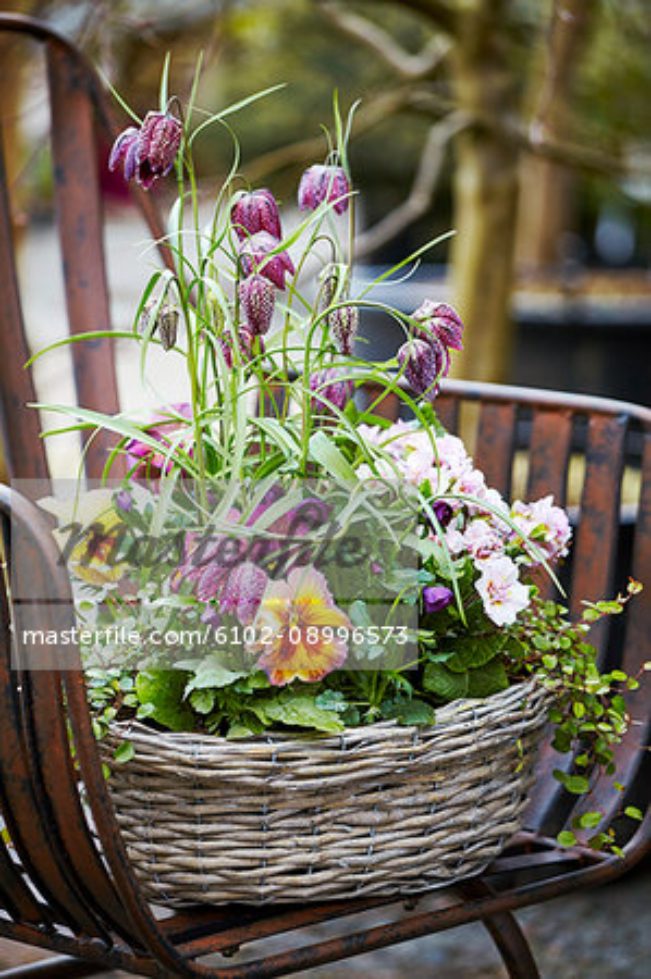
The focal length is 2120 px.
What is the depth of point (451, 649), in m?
1.333
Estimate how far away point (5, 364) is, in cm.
178.7
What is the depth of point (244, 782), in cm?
124.6
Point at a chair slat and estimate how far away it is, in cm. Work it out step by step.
Location: (81, 242)
Endpoints: (55, 42), (99, 473)
Size in pixels = sqrt((99 - 55)**2 + (473 - 42)**2) = 433 px
Physical size ~ 37.6 cm
Distance from the camera = focal length * physical size / size in pixels = 2120 * 37.6 / 433 = 184.1 cm
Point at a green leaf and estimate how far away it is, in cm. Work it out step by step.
Location: (295, 712)
Endpoints: (251, 701), (342, 723)
Size in pixels = sqrt((342 - 251)**2 + (723 - 701)**2) = 94 px
Physical size ~ 5.6 cm
Distance from the camera = focal length * physical size / size in pixels = 2120 * 5.6 / 94 = 126.3 cm
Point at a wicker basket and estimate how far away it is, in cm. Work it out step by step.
Location: (325, 803)
Endpoints: (125, 829), (530, 777)
Size in pixels = sqrt((530 - 125)**2 + (829 - 777)**2) = 408 px
Physical size ~ 24.7 cm
Distance from the camera = focal length * physical size / size in pixels = 2120 * 24.7 / 408 = 128.3 cm
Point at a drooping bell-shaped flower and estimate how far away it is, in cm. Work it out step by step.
Location: (146, 149)
Endpoints: (125, 179), (177, 120)
Size in pixels = sqrt((177 - 125)**2 + (179 - 120)**2) = 79 px
Physical size ~ 4.7 cm
Distance from the camera = focal length * physical size / size in pixels = 2120 * 4.7 / 79 = 126.1 cm
